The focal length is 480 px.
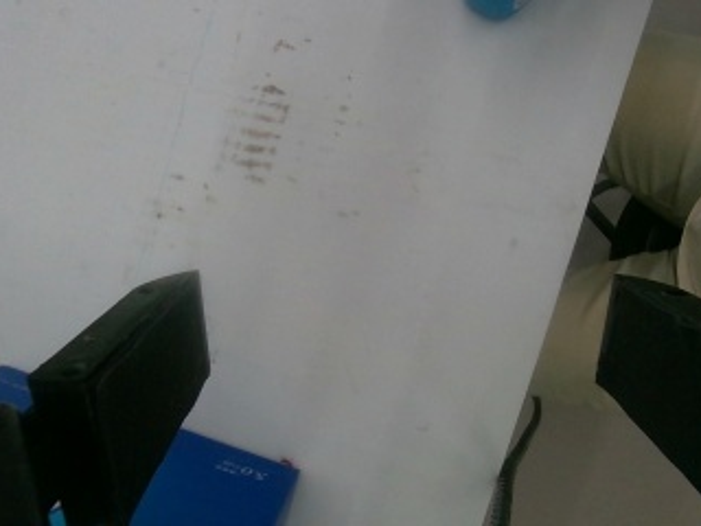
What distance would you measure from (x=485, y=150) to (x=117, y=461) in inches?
12.35

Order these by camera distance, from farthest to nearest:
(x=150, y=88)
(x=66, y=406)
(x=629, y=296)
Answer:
1. (x=150, y=88)
2. (x=629, y=296)
3. (x=66, y=406)

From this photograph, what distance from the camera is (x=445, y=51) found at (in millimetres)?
335

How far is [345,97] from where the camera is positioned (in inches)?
13.46

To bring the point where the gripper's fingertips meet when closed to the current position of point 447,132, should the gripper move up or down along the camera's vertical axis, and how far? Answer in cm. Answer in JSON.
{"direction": "up", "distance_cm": 10.0}

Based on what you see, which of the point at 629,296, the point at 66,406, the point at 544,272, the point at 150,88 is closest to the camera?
the point at 66,406

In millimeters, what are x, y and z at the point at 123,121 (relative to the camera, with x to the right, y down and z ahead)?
(-171, -106, 358)

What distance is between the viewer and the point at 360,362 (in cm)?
34.1

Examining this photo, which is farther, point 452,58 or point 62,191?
point 62,191

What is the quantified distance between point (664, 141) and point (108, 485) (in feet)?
1.730

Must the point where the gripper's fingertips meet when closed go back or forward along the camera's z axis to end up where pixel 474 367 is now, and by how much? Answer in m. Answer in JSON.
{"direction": "forward", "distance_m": 0.220}

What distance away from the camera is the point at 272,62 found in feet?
1.138

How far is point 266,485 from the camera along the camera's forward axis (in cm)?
31.1

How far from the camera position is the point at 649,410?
0.080 meters

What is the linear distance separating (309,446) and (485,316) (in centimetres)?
15.6

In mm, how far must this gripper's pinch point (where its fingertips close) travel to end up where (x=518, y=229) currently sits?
244

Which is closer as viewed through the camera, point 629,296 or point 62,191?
point 629,296

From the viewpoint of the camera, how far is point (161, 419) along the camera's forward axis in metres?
0.079

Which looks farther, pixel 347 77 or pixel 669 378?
pixel 347 77

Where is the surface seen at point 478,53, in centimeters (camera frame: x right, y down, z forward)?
(9.0, -14.7, 33.3)

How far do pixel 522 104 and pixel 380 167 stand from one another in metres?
0.108

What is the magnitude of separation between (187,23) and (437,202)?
22.8 centimetres

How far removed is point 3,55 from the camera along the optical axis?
367 millimetres

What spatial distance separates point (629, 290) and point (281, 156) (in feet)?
0.960

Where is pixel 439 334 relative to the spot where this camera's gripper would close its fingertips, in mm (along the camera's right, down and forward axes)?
(52, 43, 222)

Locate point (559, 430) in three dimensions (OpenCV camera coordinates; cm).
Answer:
(44.4, 35.6, 99.9)

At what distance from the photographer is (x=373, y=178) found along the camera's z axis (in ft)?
1.115
